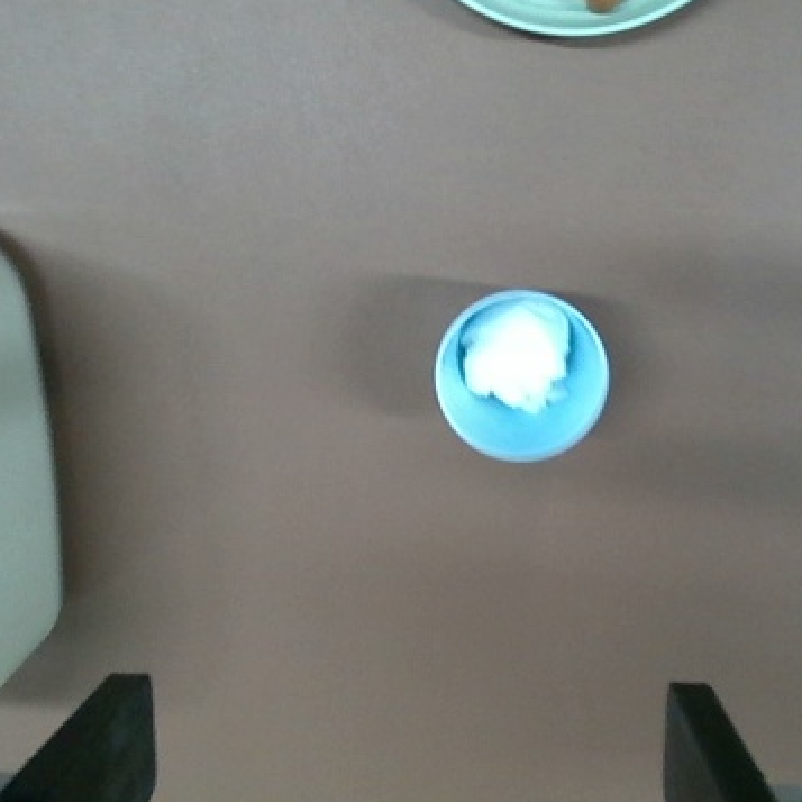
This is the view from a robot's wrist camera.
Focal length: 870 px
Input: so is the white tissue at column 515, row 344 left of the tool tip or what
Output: No
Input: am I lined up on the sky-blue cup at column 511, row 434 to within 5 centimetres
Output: Yes
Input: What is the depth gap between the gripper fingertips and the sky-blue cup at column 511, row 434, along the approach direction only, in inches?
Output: Approx. 10.6 inches
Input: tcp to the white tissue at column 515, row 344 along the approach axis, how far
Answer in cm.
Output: Approx. 27.5 centimetres
